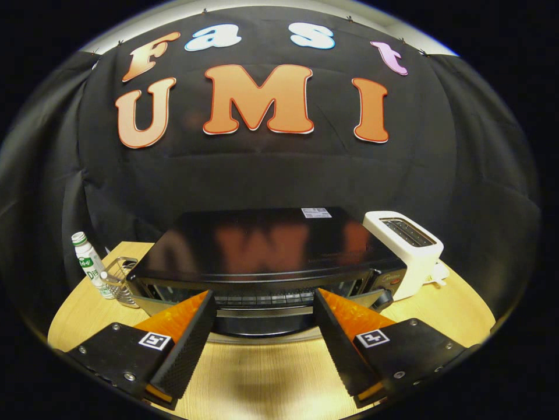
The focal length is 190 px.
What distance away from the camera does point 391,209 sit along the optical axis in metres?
0.694

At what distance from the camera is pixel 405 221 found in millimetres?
382

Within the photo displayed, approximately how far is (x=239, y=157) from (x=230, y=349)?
0.558m

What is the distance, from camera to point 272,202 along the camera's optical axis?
2.054 feet

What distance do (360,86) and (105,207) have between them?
1.156 meters

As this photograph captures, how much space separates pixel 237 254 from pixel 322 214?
17.1 cm

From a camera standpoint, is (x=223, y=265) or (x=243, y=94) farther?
(x=243, y=94)

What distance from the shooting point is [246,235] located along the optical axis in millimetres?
239

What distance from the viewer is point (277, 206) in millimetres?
634

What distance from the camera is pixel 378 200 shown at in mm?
669

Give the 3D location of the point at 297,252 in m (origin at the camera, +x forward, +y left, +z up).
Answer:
(0.204, -0.021, -0.053)

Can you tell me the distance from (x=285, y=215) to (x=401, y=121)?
2.216ft

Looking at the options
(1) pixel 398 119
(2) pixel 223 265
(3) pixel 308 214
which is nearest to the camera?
(2) pixel 223 265

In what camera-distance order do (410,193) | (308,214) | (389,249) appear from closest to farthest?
(389,249) < (308,214) < (410,193)

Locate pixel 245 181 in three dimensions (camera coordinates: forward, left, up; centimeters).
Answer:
(59.1, 10.6, 10.3)

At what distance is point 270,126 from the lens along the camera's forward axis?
1.735 feet

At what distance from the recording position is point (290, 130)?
54.0 centimetres

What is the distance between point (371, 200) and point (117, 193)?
3.344ft

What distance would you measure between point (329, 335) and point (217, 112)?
625 millimetres

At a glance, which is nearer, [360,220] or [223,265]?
[223,265]

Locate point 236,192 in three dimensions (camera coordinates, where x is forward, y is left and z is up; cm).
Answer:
(60.1, 13.9, 6.6)

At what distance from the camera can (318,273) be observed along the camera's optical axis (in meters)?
0.170

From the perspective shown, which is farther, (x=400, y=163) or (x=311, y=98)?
(x=400, y=163)
